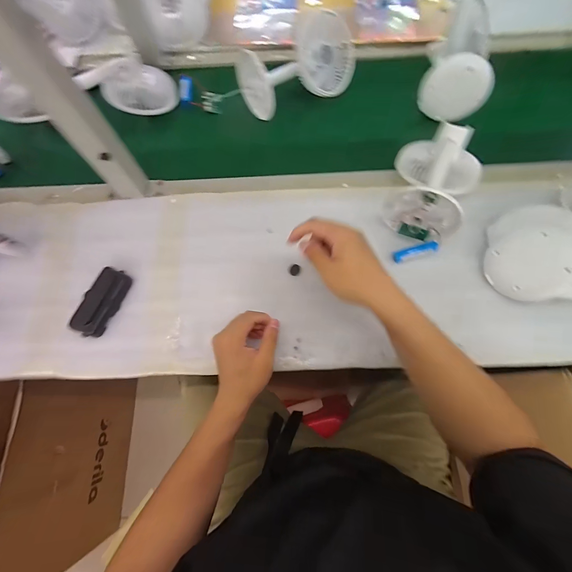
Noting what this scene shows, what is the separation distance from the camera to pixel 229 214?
0.493m

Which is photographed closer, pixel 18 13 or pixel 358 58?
pixel 18 13

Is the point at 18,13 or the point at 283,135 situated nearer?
the point at 18,13

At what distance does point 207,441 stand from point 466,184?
534mm

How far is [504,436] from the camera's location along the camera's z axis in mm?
299

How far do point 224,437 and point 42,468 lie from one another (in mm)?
692

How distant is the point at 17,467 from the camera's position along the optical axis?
2.165ft

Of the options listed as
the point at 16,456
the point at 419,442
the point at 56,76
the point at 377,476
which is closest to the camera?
the point at 56,76

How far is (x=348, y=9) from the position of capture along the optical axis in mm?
670

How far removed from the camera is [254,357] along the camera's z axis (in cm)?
36.6

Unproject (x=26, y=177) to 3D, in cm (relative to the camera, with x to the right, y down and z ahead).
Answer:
(-57.4, -23.9, 64.5)

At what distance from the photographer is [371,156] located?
62.1 centimetres

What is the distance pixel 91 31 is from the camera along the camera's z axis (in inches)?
25.20

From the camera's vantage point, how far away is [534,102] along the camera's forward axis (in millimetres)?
898

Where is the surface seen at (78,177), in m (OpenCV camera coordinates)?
(-0.528, -0.276, 0.743)

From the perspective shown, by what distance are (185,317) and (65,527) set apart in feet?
2.702

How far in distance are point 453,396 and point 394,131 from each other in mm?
520

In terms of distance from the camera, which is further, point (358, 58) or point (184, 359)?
point (358, 58)

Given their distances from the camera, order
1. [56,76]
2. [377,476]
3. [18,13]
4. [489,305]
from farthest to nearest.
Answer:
[489,305] > [377,476] > [56,76] > [18,13]

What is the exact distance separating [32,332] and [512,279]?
29.88 inches

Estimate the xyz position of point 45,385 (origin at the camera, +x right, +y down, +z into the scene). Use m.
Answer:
(-0.597, 0.246, 0.725)

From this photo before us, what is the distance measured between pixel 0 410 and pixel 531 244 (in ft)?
4.762

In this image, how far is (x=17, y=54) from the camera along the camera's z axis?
29.9 cm
